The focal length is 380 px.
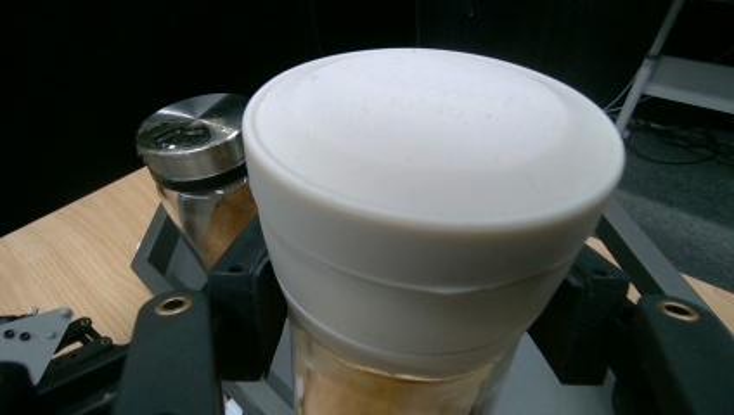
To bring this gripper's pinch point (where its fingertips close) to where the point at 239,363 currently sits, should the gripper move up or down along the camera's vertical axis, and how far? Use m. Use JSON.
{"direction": "down", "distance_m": 0.024}

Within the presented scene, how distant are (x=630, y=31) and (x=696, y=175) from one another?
769mm

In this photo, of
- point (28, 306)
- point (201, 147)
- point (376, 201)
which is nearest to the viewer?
point (376, 201)

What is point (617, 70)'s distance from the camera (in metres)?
1.945

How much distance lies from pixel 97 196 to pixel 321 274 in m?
0.585

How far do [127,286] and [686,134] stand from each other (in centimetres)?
237.6

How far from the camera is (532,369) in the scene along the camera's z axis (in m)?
0.188

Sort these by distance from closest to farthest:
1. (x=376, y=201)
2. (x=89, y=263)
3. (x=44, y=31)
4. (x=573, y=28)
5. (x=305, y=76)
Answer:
(x=376, y=201), (x=305, y=76), (x=89, y=263), (x=44, y=31), (x=573, y=28)

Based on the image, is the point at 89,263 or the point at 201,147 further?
the point at 89,263

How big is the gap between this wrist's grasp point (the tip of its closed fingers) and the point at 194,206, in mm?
109

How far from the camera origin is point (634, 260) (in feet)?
0.543

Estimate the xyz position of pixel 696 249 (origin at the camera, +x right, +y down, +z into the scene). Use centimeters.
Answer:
(114.9, 14.9, 129.9)

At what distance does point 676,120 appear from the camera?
1.886 metres

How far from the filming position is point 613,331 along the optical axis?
6.9cm

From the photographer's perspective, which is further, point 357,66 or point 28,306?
point 28,306

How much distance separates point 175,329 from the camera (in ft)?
0.195

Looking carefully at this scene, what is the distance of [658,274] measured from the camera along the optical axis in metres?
0.157

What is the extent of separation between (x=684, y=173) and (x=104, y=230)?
2.055m

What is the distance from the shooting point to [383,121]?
58mm

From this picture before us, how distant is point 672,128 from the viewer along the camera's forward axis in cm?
188.3

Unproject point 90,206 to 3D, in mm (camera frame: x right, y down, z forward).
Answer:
(-366, -1, 497)

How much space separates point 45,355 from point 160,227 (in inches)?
3.71

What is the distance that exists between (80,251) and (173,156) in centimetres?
38.2

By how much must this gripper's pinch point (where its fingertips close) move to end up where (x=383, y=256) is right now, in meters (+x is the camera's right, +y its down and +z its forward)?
(-0.007, 0.000, -0.065)

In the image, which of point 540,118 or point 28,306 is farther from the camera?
point 28,306

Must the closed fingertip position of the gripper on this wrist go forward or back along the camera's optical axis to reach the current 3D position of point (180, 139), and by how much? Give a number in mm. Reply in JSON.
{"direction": "forward", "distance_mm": 49}

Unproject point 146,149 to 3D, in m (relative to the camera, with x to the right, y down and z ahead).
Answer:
(-0.093, -0.024, 0.158)
